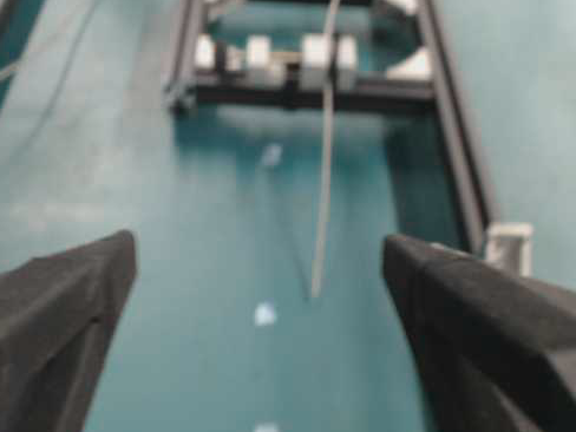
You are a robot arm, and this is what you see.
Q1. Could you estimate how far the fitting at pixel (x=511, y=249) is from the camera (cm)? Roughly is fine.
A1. 35 cm

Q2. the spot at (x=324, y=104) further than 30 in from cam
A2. no

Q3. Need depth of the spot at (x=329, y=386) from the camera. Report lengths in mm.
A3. 353 mm

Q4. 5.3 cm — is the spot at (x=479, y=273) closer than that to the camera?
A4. no

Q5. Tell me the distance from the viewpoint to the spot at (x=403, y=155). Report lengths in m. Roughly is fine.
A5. 0.47 m

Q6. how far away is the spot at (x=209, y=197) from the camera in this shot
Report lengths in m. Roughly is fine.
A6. 0.43 m

